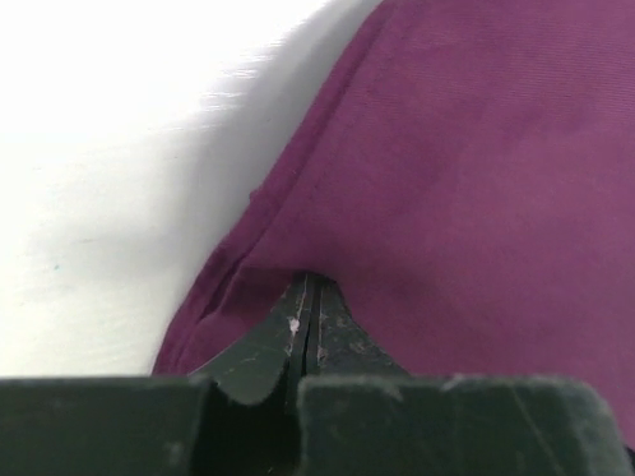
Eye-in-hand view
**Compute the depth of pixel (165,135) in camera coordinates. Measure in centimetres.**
14.2 cm

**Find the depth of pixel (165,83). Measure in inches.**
5.3 in

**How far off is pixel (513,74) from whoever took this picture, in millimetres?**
142 mm

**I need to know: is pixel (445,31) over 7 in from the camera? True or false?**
false

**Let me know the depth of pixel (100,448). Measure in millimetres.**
32 mm

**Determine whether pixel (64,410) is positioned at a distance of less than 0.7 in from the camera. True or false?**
false

